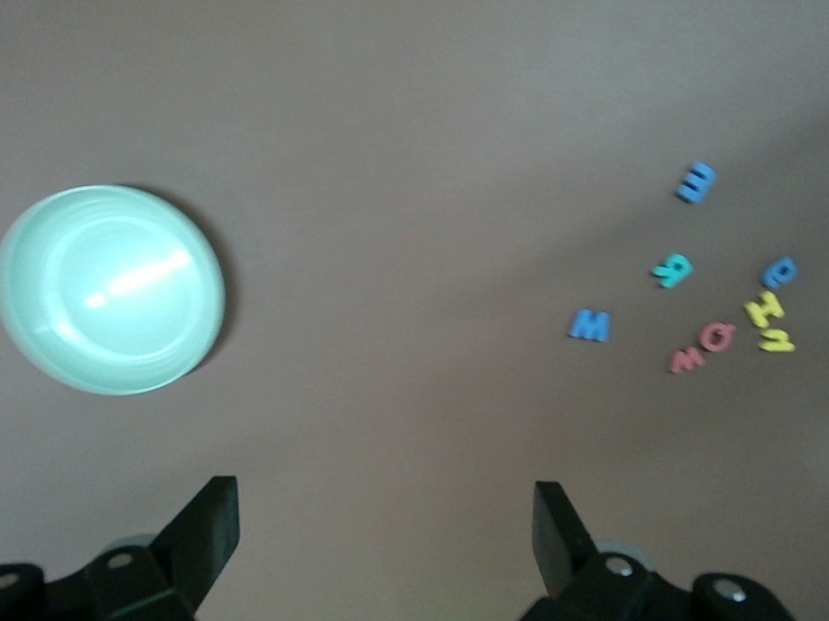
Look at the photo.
gripper to the round pale mint-green plate at column 113, row 287: go left or go right? Answer in JSON.
Answer: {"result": "left"}
In the tool frame, what's the up-or-down component of the offset to the round pale mint-green plate at column 113, row 287 from the tool axis, in centimetres? A rough figure will do. Answer in JSON. Count up as positive.
Answer: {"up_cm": 6}
What's the approach distance from the fingertips to the round pale mint-green plate at column 113, row 287, in centimetres? A rough figure will do. Answer in JSON.
Answer: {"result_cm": 33}
